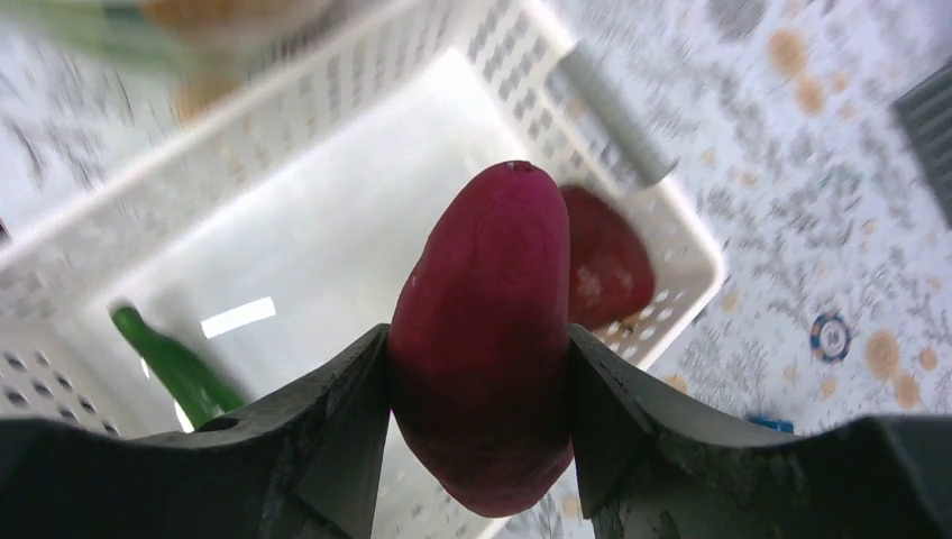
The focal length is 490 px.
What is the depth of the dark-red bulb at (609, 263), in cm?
26.2
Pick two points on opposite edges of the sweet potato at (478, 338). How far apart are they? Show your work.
Physical size ≈ 4.4 cm
Edge pixels: (387, 340), (568, 338)
Size in the image = √((568 - 387)² + (340 - 338)²) = 181 px
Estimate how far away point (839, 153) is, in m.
0.404
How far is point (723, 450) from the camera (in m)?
0.049
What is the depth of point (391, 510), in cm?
27.3
